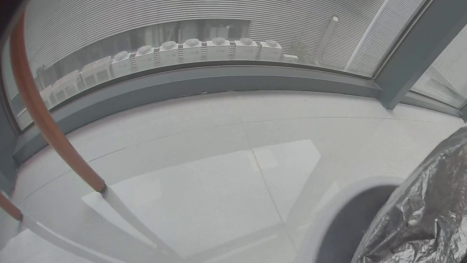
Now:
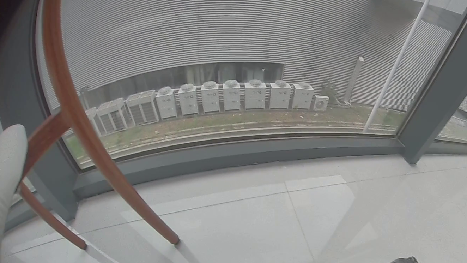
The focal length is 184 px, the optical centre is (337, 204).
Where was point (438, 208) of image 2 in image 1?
[417, 156]
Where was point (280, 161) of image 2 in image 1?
[236, 92]
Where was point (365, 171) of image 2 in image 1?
[337, 109]
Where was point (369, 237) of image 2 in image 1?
[344, 178]
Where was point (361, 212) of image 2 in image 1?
[334, 150]
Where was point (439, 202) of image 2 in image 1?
[418, 150]
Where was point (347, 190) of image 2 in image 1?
[317, 125]
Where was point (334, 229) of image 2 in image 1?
[301, 167]
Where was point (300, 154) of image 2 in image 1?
[261, 84]
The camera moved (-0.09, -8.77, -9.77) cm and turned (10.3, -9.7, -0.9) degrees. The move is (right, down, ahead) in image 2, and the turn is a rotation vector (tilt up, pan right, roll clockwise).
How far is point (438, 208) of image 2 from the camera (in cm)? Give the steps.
Same point in image 1: (417, 156)
Lens distortion: too large to triangulate
Depth ≈ 78.5 cm
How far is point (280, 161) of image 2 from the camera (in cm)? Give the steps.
Same point in image 1: (236, 92)
Lens distortion: too large to triangulate
Depth ≈ 62.8 cm
